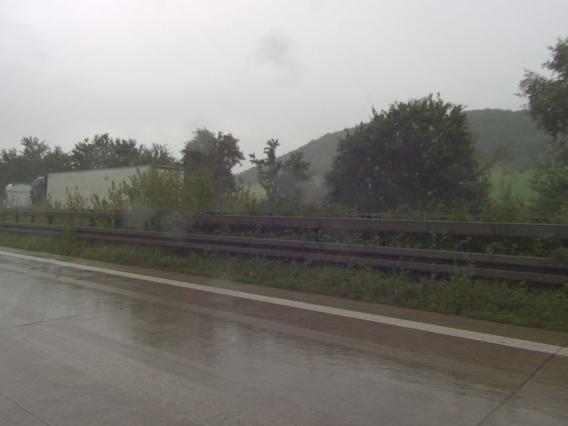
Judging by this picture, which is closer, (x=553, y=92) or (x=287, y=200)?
(x=287, y=200)

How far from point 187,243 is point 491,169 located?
31.4 meters

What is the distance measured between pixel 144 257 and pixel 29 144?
6967cm

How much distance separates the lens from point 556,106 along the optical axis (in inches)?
1073

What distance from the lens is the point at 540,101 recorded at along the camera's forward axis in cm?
2766

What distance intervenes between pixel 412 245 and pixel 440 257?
0.78 metres

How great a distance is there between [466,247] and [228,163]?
41.3m

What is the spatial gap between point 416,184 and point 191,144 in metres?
23.1

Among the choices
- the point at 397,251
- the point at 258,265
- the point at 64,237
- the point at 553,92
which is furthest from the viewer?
the point at 553,92

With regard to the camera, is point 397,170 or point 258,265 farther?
point 397,170

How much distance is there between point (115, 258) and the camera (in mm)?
11523

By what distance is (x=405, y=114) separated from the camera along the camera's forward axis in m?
31.7

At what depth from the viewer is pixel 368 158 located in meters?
34.9

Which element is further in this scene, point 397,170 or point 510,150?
point 510,150

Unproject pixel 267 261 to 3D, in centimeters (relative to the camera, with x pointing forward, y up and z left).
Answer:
(898, -86, 31)

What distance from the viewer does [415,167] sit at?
31.9 meters

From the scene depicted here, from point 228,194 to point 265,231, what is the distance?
44.4 inches

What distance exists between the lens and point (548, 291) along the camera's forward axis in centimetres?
615

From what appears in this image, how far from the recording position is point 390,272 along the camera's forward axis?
746 centimetres

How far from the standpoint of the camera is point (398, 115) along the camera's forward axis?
31258 millimetres

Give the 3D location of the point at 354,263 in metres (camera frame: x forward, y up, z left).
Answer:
(7.80, -0.78, -1.11)

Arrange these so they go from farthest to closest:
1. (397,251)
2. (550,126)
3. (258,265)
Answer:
(550,126), (258,265), (397,251)

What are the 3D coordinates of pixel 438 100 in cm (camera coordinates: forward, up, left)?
(3381, 759, -1065)
